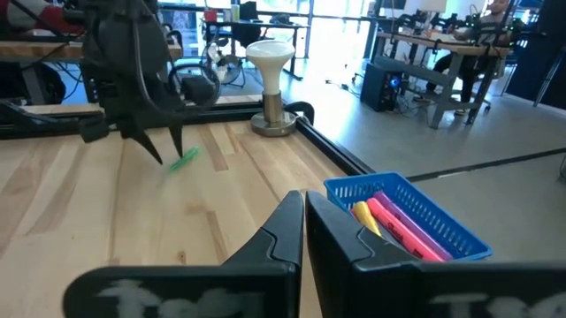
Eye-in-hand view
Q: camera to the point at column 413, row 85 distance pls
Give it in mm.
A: Roughly 3502 millimeters from the viewpoint.
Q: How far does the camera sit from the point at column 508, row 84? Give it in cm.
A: 403.2 centimeters from the camera.
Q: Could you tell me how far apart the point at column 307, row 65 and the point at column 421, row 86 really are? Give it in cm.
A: About 187.2 centimeters.
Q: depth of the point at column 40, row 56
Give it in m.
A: 1.274 meters.
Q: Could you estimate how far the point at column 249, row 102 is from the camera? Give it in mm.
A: It's 717 millimeters away.
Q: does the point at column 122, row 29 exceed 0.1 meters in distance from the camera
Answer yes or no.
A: Yes.
